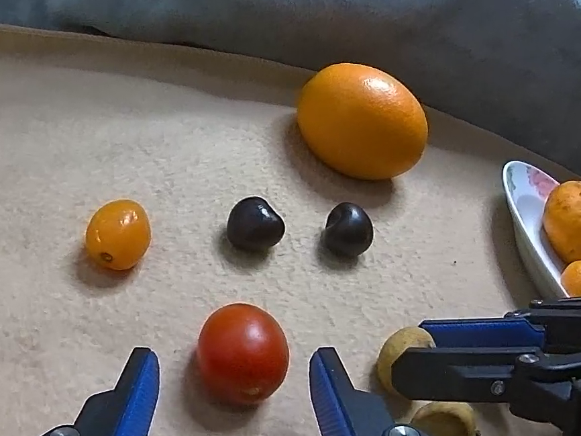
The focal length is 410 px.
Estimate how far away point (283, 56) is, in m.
0.251
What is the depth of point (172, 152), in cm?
20.0
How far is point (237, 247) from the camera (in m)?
0.176
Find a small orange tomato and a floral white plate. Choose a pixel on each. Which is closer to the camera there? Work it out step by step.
Small orange tomato: at (117, 231), depth ≈ 14.4 cm
Floral white plate: at (528, 185), depth ≈ 27.4 cm
Depths: 14.4 < 27.4
Answer: small orange tomato
